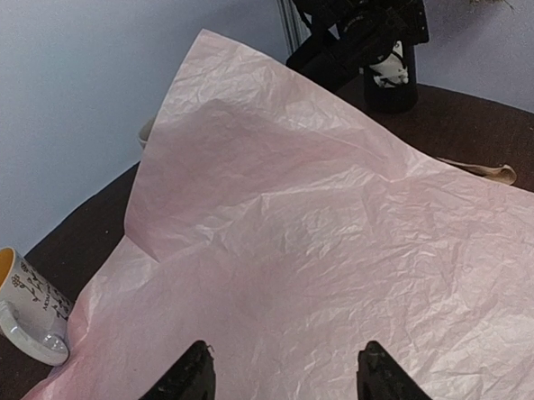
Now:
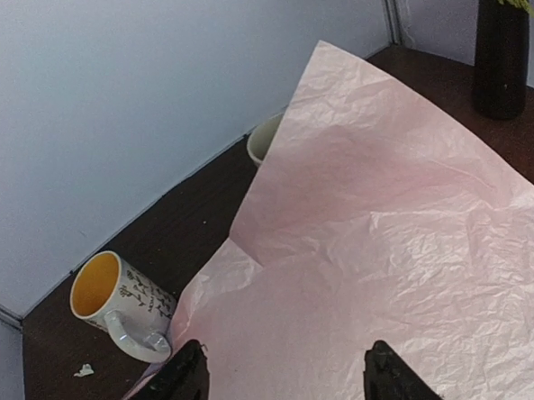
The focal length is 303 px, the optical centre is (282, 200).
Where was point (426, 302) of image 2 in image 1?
[328, 273]
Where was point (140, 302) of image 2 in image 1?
[35, 297]
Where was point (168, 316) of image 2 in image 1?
[66, 318]
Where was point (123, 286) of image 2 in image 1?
[16, 276]
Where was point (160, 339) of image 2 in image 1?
[57, 341]
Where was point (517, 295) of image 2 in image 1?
[427, 252]
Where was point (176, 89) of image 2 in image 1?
[83, 106]
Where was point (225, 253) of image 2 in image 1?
[122, 252]
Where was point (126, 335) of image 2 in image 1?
[17, 327]
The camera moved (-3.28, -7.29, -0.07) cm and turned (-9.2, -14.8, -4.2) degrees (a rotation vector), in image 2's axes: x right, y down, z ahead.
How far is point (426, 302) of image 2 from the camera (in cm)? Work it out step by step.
Same point in image 1: (328, 273)
Lens distortion: too large to triangulate
Estimated depth ≈ 27.4 cm
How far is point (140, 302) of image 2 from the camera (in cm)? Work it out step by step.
Same point in image 1: (35, 297)
Lens distortion: too large to triangulate
Estimated depth ≈ 29.8 cm
